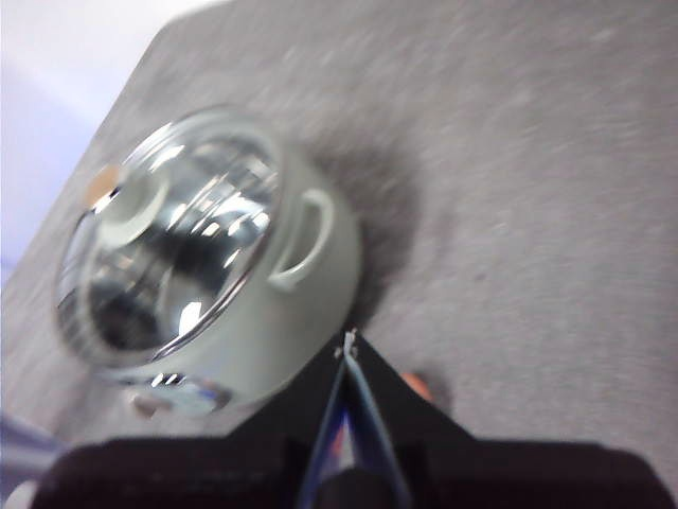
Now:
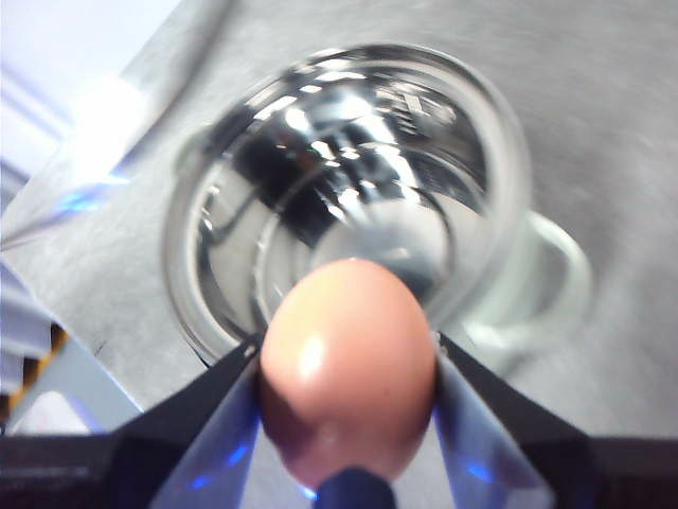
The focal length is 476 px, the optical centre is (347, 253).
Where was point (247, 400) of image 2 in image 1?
on the gripper
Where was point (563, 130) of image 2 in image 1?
[372, 144]
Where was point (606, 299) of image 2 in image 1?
[417, 249]
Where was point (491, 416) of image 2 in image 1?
on the gripper
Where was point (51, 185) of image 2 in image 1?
[5, 315]
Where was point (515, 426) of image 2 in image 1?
on the gripper
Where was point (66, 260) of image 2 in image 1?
[22, 371]
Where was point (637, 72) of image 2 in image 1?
[413, 89]
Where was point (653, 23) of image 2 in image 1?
[418, 53]
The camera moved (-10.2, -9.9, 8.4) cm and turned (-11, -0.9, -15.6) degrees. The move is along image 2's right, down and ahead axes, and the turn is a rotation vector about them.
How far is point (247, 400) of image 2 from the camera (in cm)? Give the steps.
Same point in image 1: it moves with the camera, so can't triangulate
Estimated depth ~ 10.6 cm
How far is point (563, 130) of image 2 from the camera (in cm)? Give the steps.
Same point in image 1: (372, 144)
Lens distortion: small
Without the rotation = (372, 144) rotated by (11, 0.9, 15.6) degrees = (424, 56)
Parallax in x = 424 - 563 = -139 px
Pixels from centre = 424 - 347 = 77 px
Depth = (focal length * move right - pixels from centre * move ahead) / parallax = (476 * (-10.2) - 77 * 8.4) / (-139) = (-4855.2 - 646.8) / (-139) = -5502 / (-139) = 39.6 cm
